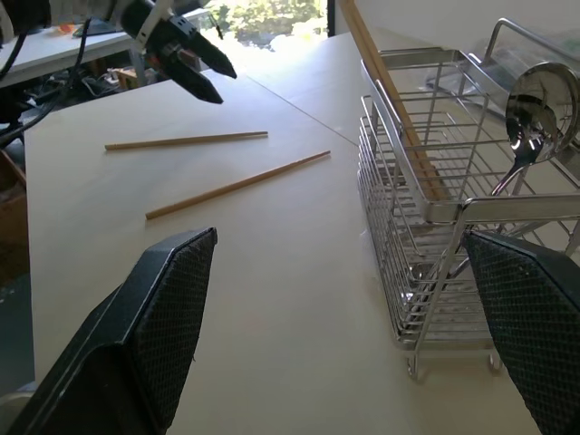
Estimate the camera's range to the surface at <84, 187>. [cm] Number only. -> 45.0
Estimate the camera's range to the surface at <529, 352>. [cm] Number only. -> 7.3
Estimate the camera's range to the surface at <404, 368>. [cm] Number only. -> 24.0
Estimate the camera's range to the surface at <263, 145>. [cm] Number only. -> 49.2
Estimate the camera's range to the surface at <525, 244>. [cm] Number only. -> 8.1
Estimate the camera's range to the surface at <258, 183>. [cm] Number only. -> 42.4
